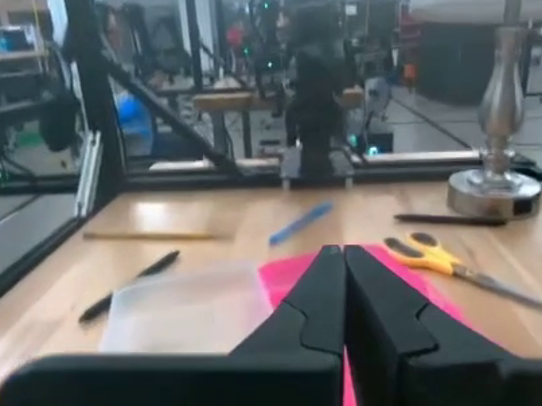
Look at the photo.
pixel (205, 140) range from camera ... 745 millimetres
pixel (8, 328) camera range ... 421 millimetres
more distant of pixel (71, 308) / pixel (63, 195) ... pixel (63, 195)
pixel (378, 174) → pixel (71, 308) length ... 511 millimetres
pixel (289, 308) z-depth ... 70 millimetres
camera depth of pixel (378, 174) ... 746 millimetres
